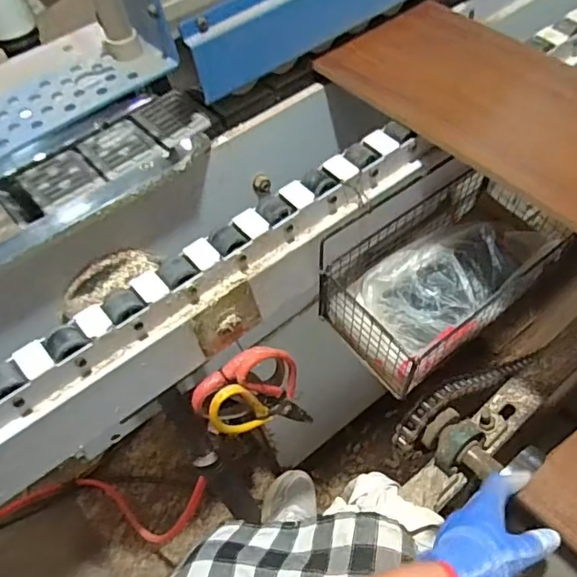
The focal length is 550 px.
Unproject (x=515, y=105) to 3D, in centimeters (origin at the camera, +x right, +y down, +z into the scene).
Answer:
(20.9, -16.4, 51.1)

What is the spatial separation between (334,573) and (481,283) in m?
0.341

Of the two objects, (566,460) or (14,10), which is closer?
(566,460)

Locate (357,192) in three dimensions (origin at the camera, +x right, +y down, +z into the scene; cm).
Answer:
(6.6, -8.4, 51.8)

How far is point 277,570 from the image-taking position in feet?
1.539

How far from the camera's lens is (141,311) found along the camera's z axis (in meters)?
0.447

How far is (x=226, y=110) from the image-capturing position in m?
0.587

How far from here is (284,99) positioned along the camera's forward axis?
614 mm

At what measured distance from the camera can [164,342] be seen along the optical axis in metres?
0.471

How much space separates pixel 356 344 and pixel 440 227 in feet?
0.635

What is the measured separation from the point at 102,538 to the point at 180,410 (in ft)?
2.897

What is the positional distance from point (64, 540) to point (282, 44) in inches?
47.64

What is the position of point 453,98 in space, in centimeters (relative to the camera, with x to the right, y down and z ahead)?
(16.0, -17.7, 54.0)

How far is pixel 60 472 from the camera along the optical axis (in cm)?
131.8

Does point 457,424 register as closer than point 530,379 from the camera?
Yes

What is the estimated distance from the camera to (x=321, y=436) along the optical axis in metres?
1.118

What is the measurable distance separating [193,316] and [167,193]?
0.479 ft

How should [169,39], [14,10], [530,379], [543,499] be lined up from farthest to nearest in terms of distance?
[14,10] → [530,379] → [169,39] → [543,499]

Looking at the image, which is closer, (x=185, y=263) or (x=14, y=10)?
(x=185, y=263)

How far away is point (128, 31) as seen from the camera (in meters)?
0.544

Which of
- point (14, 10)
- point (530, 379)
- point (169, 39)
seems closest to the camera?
point (169, 39)

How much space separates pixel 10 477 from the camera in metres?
0.444

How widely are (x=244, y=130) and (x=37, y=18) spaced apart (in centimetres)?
62.9
